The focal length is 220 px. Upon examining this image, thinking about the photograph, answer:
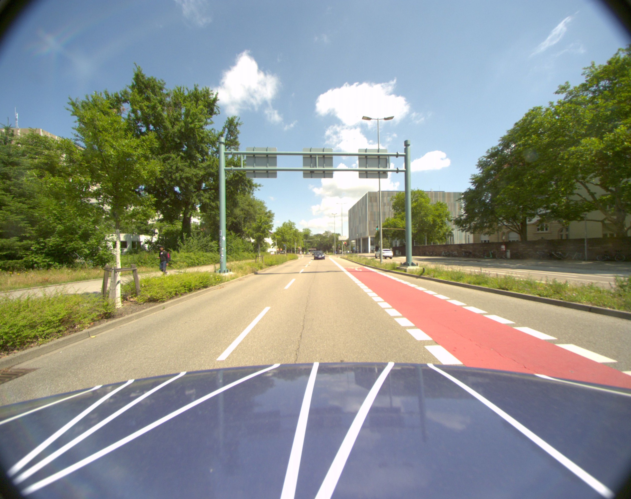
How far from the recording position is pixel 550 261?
2309 centimetres

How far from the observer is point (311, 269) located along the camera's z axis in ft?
60.2

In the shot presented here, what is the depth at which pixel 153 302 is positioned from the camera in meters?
6.44

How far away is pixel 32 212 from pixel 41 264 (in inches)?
144

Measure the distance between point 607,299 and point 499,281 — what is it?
365cm

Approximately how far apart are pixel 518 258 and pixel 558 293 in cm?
2845

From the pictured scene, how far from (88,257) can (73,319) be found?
39.5ft

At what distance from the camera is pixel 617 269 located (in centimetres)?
1501

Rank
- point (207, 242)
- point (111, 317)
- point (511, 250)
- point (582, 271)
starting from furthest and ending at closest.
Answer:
point (511, 250)
point (207, 242)
point (582, 271)
point (111, 317)

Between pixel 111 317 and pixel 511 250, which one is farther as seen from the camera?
pixel 511 250

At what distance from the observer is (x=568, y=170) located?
16.7 metres

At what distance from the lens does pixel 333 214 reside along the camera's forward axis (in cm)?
7764

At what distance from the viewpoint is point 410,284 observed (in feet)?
31.6

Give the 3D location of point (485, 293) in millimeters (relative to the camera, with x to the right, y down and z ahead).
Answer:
(5316, 1297, 6969)

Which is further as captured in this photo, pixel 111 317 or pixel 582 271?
pixel 582 271

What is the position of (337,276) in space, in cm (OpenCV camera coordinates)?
(122, 147, 1319)

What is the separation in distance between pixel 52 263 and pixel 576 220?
43.2 metres

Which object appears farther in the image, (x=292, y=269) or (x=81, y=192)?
(x=292, y=269)

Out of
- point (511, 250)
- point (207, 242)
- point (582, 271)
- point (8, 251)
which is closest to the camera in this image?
point (8, 251)

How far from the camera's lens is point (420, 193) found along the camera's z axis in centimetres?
5114

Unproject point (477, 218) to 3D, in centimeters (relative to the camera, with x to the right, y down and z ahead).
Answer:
(2233, -467, 3083)

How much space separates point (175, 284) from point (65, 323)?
380cm

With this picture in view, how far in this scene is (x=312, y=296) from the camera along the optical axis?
7.86 metres
